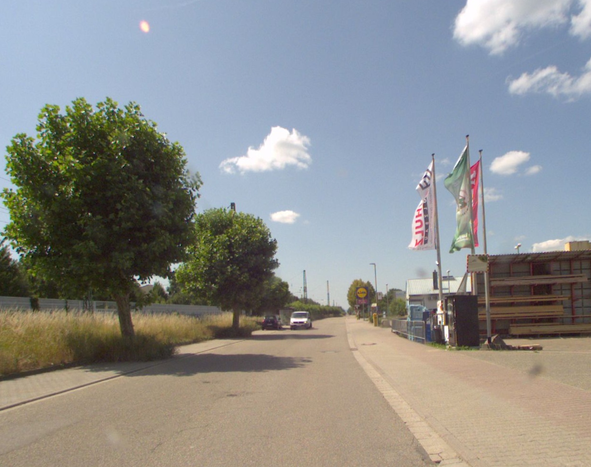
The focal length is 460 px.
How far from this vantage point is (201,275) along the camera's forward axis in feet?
107

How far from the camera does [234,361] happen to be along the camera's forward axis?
15859 millimetres

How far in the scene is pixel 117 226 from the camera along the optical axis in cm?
1617

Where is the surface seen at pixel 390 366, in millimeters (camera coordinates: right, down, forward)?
(2730, 3721, 12628)

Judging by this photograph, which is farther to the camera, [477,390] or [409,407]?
[477,390]

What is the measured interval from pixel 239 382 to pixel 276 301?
39.1 m

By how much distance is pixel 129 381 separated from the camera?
11.1m

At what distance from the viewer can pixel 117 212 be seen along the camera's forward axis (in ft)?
54.4

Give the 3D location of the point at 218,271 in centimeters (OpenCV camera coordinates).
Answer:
(-522, 264, 3207)

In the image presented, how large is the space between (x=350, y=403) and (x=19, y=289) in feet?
144

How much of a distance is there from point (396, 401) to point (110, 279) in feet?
37.0

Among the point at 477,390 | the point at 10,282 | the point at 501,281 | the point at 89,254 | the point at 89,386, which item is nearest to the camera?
the point at 477,390

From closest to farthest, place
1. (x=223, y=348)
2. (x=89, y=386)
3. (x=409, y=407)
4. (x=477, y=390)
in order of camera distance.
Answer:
1. (x=409, y=407)
2. (x=477, y=390)
3. (x=89, y=386)
4. (x=223, y=348)

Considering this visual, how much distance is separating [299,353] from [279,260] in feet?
57.0

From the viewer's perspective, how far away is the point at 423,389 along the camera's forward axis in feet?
28.1

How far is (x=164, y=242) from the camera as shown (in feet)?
51.9

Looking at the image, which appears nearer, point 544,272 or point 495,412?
point 495,412

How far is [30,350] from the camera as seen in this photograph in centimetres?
1377

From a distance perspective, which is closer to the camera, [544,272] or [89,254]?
[89,254]

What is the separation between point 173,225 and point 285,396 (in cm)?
968

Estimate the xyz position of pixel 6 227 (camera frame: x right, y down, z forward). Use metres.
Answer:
(-8.85, -0.10, 15.03)

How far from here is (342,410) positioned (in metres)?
7.09

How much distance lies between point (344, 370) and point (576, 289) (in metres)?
27.4
